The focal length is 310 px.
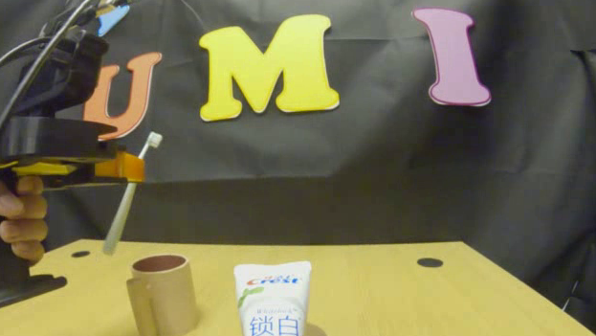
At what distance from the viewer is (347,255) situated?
0.626 metres

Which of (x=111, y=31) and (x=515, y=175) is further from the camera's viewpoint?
(x=111, y=31)

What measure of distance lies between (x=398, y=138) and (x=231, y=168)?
39.1cm

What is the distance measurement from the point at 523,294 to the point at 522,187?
1.135ft

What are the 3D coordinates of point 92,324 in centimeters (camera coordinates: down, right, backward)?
(24.0, -29.7, -30.8)

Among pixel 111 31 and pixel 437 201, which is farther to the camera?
pixel 111 31

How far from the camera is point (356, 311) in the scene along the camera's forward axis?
381 mm

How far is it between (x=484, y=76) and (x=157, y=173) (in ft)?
2.799

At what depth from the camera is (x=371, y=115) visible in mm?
670

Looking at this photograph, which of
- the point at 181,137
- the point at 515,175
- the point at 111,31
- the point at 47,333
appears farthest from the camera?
the point at 111,31

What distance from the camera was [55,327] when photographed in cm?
27.8

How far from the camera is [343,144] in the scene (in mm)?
684

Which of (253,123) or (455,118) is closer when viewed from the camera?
(455,118)

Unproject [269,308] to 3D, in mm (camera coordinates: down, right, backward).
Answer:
(80, -14, -139)

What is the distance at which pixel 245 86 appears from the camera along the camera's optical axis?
0.740 meters

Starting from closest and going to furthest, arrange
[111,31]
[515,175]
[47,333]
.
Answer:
[47,333] < [515,175] < [111,31]

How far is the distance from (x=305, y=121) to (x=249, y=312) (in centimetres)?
60.8

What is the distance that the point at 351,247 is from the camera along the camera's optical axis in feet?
2.225

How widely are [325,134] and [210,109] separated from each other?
11.59 inches

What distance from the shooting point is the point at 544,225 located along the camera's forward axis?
1.908 feet

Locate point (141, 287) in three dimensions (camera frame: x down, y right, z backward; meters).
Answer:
(0.139, -0.168, -0.273)

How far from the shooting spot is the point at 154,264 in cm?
35.5

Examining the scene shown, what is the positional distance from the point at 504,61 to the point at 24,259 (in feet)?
3.053
